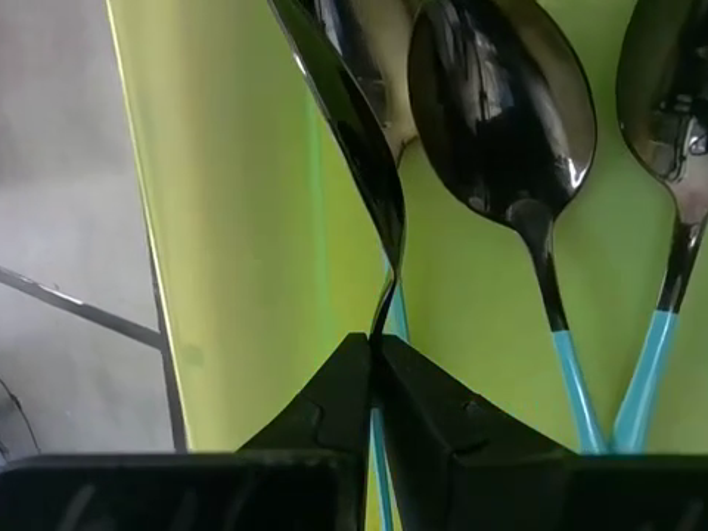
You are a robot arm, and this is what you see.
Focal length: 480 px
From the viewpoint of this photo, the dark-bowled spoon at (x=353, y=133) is 0.095 meters away.
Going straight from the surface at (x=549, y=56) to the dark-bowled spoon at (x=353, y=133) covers 0.053 meters.
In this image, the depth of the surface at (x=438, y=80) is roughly 0.123 meters.
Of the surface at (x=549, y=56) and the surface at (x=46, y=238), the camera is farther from the surface at (x=46, y=238).
